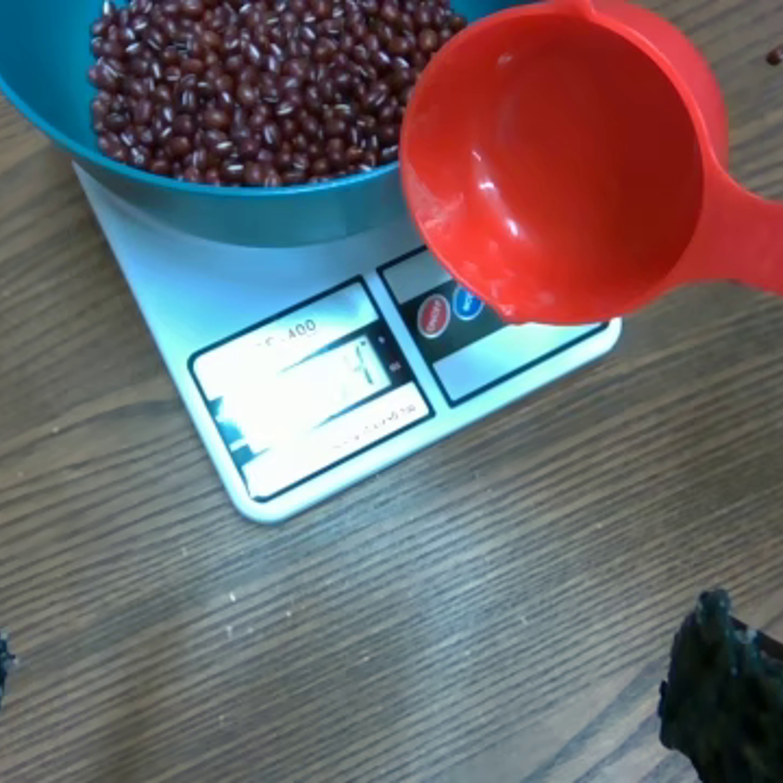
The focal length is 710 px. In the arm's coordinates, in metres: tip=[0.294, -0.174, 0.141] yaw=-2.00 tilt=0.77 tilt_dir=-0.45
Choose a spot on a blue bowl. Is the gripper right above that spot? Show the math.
Blue bowl: at (29, 33)
Spot straight below the gripper: (336, 632)
Offset right in the picture ~ -0.096 m
Offset up in the picture ~ 0.175 m
Picture right, in the arm's axes = (cos(yaw), sin(yaw)) = (cos(-2.00), sin(-2.00)) = (-0.416, -0.909)
Picture up, in the arm's axes = (-sin(yaw), cos(yaw)) = (0.909, -0.416)
Move = offset right * picture right + offset up * picture up = -0.096 * (-0.416, -0.909) + 0.175 * (0.909, -0.416) = (0.199, 0.014) m
New position = tip + move = (0.294, -0.174) + (0.199, 0.014) = (0.493, -0.160) m
Length of the move = sqrt(0.199**2 + 0.014**2) = 0.199 m
Lined up (within 0.02 m)? 0.199 >= 0.02, so no
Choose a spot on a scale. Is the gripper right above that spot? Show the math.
Scale: at (338, 357)
Spot straight below the gripper: (336, 632)
Offset right in the picture ~ 0.000 m
Offset up in the picture ~ 0.090 m
Picture right, in the arm's axes = (cos(yaw), sin(yaw)) = (cos(-2.00), sin(-2.00)) = (-0.416, -0.909)
Picture up, in the arm's axes = (-sin(yaw), cos(yaw)) = (0.909, -0.416)
Move = offset right * picture right + offset up * picture up = 0.000 * (-0.416, -0.909) + 0.090 * (0.909, -0.416) = (0.082, -0.037) m
New position = tip + move = (0.294, -0.174) + (0.082, -0.037) = (0.376, -0.211) m
Length of the move = sqrt(0.082**2 + (-0.037)**2) = 0.090 m
Lined up (within 0.02 m)? 0.090 >= 0.02, so no
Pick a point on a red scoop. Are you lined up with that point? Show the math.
Red scoop: at (579, 205)
Spot straight below the gripper: (336, 632)
Offset right in the picture ~ 0.054 m
Offset up in the picture ~ 0.094 m
Picture right, in the arm's axes = (cos(yaw), sin(yaw)) = (cos(-2.00), sin(-2.00)) = (-0.416, -0.909)
Picture up, in the arm's axes = (-sin(yaw), cos(yaw)) = (0.909, -0.416)
Move = offset right * picture right + offset up * picture up = 0.054 * (-0.416, -0.909) + 0.094 * (0.909, -0.416) = (0.063, -0.088) m
New position = tip + move = (0.294, -0.174) + (0.063, -0.088) = (0.357, -0.262) m
Length of the move = sqrt(0.063**2 + (-0.088)**2) = 0.108 m
Lined up (within 0.02 m)? 0.108 >= 0.02, so no
